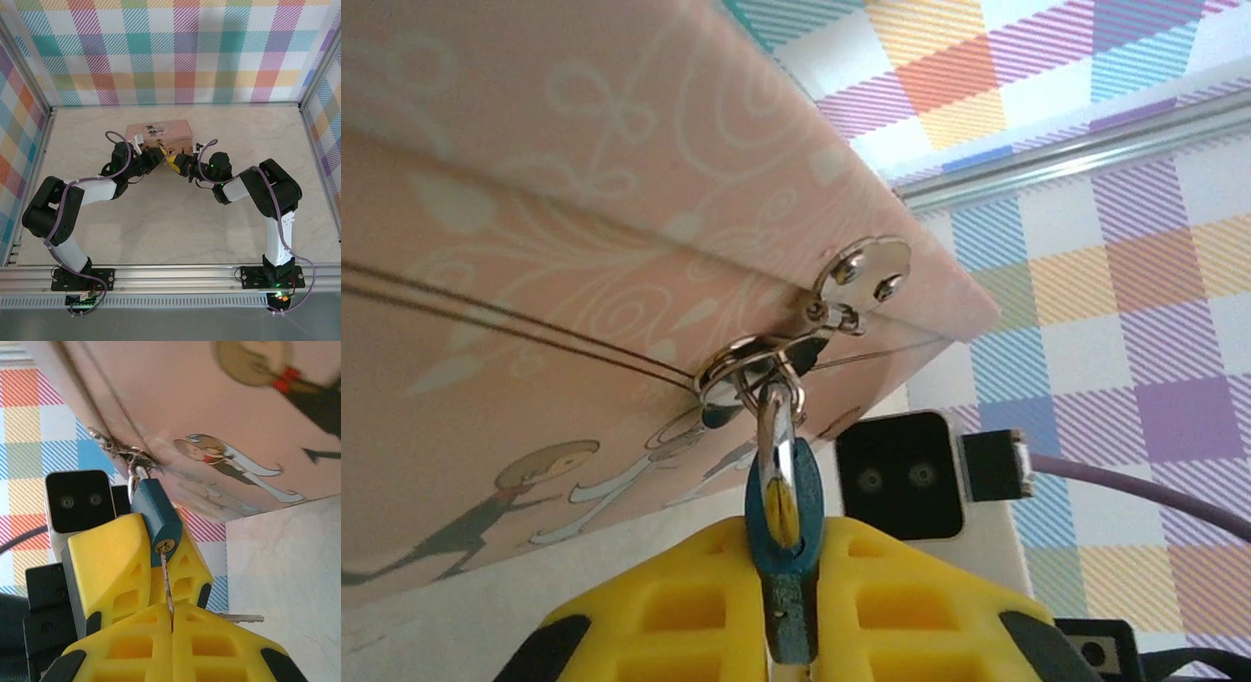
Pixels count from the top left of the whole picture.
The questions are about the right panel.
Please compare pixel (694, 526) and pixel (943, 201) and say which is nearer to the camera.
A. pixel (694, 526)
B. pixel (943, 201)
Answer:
A
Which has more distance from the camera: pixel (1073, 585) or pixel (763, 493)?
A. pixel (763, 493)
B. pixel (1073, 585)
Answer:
B
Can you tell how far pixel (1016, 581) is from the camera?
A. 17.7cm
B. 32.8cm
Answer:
A
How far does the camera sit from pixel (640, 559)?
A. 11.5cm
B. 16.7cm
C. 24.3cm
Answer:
C
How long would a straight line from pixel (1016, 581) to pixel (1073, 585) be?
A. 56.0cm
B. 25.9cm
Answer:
A
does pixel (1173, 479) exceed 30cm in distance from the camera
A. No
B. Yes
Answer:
B
